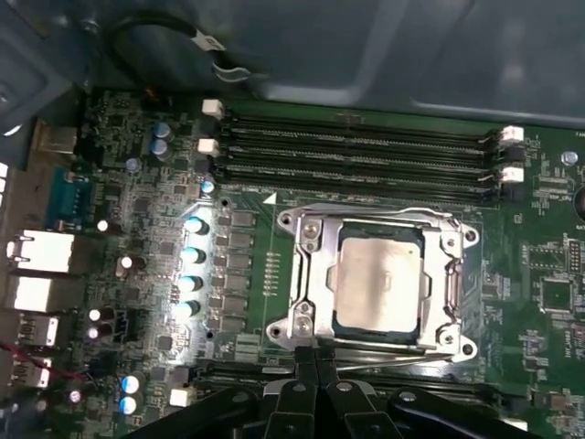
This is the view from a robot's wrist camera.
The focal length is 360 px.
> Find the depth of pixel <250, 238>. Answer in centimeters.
18.1
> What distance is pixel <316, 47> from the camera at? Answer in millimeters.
153
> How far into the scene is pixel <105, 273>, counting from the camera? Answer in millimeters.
180
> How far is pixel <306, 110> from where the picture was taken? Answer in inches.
7.5
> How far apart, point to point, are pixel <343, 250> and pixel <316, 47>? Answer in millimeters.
92
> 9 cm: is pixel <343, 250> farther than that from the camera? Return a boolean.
true
